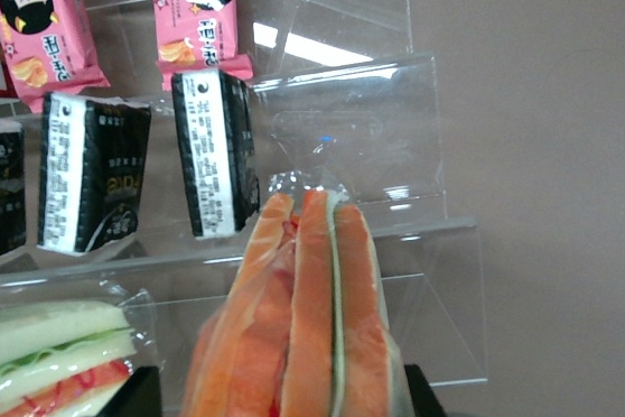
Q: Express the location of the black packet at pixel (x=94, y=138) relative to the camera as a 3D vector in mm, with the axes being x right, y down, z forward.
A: (-98, -39, 196)
